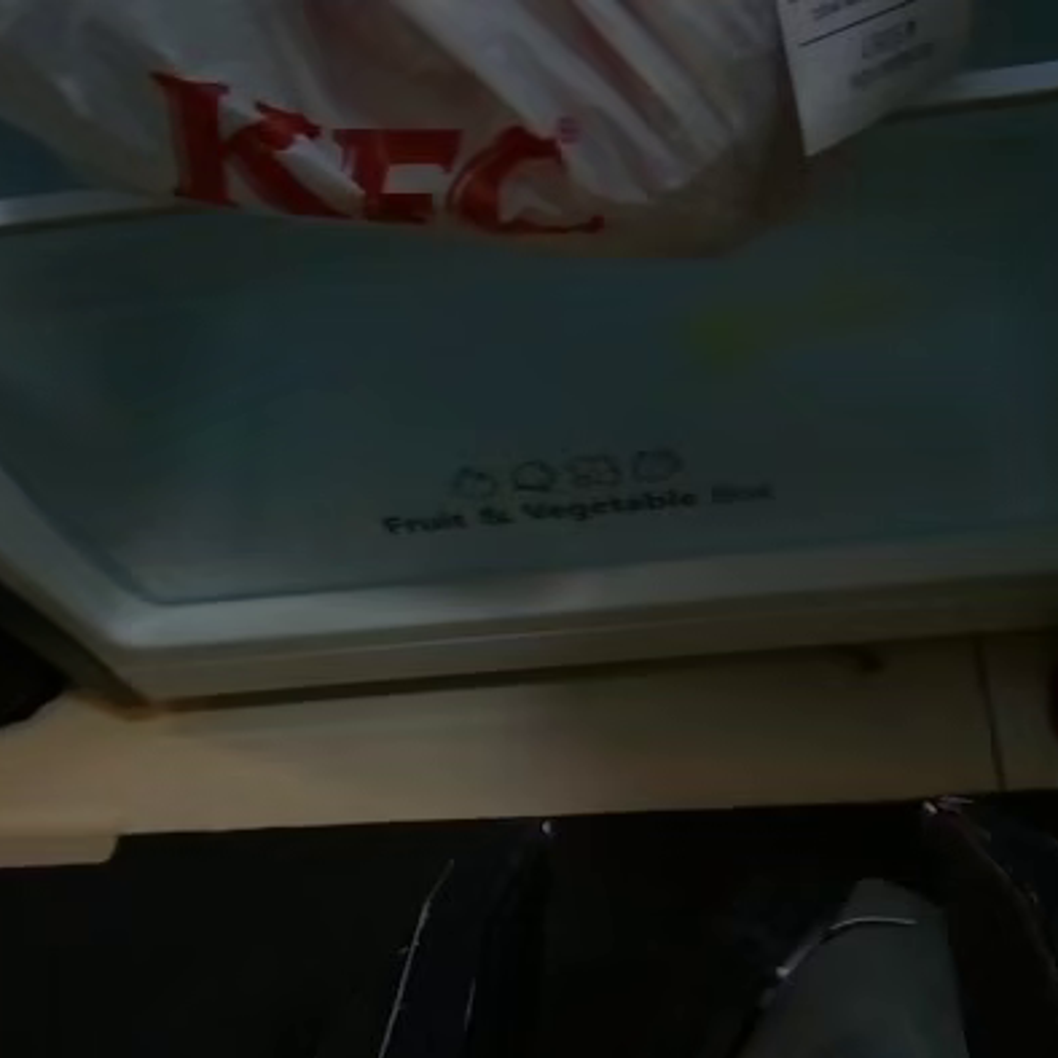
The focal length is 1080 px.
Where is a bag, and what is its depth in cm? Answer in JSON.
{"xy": [621, 122], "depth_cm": 22.6}
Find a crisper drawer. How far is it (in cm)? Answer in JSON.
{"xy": [12, 355], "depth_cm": 37.5}
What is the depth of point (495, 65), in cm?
21.8
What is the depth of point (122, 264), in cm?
33.6
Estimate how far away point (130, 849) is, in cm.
56.6
